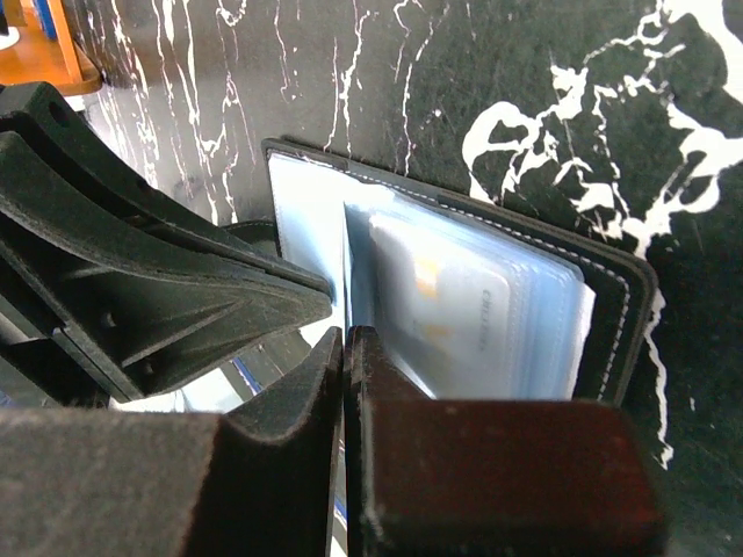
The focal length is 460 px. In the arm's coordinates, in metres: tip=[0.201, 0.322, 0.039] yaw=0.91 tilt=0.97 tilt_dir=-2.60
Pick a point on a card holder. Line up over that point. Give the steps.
Card holder: pixel (620, 279)
Going straight down, the gripper lands at: (374, 321)
Gap right in the picture ≈ 0.067 m
Gap up in the picture ≈ 0.049 m
Picture right, in the arm's axes = (cos(yaw), sin(yaw)) = (cos(0.91), sin(0.91)) = (0.614, 0.790)
Picture up, in the arm's axes = (-sin(yaw), cos(yaw)) = (-0.790, 0.614)
Move = gap right × picture right + gap up × picture up = 0.067 × (0.614, 0.790) + 0.049 × (-0.790, 0.614) = (0.002, 0.083) m
New position = tip + move = (0.201, 0.322) + (0.002, 0.083) = (0.203, 0.405) m
Distance to move = √(0.002² + 0.083²) = 0.083 m
Lined up before the move (within 0.02 m)? 0.083 ≥ 0.02, so no
